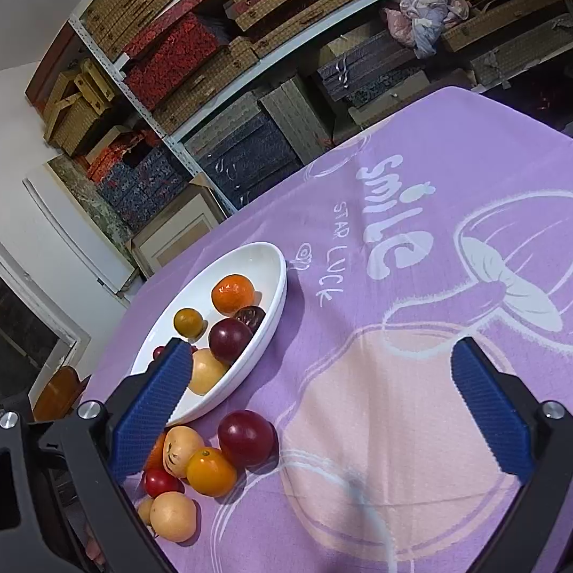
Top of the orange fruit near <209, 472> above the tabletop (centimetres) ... 3.5
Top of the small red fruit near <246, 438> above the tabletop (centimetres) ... 3.7
